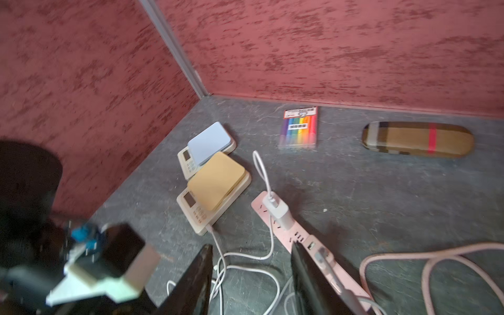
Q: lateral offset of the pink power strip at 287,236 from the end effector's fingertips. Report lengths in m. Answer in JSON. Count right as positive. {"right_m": 0.067}
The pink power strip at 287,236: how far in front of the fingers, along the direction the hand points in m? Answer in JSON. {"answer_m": 0.157}
